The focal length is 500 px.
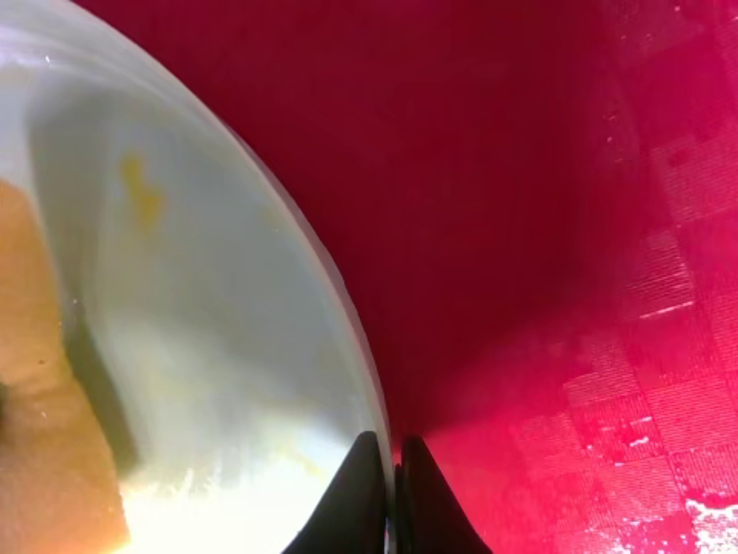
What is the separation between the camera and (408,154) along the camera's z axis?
0.09 meters

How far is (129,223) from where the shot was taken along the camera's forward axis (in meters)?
0.11

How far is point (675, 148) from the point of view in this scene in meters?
0.07

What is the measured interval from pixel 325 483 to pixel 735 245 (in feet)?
0.29

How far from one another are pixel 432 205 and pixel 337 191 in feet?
0.06

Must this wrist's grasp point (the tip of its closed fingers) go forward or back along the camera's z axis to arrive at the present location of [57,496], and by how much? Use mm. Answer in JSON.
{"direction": "forward", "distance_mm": 25}

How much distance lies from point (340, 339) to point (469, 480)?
3.9cm

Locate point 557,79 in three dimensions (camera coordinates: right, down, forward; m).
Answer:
(0.030, -0.031, 0.077)

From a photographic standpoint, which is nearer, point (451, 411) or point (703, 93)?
point (703, 93)

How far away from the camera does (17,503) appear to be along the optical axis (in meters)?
0.12

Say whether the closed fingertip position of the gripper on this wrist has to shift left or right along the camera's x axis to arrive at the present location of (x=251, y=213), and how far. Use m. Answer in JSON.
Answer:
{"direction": "left", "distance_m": 0.027}

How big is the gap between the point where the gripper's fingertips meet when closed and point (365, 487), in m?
0.02

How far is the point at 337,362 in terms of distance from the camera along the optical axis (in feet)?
0.32

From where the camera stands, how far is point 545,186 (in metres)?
0.08

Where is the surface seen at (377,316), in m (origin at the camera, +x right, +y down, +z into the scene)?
(0.002, 0.008, 0.097)

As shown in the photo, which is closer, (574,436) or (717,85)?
(717,85)

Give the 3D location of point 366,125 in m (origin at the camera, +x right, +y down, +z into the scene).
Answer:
(0.000, -0.027, 0.090)

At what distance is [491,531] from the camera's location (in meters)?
0.10

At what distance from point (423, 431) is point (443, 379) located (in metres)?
0.01

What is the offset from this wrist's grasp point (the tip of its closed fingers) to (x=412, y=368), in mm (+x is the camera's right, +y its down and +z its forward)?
(5, -17, 3)

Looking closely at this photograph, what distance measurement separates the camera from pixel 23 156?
0.12 meters

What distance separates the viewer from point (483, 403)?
95 millimetres

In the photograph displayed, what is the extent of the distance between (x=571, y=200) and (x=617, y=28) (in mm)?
26

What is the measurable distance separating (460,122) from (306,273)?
0.130ft

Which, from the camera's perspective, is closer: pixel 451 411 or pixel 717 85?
pixel 717 85
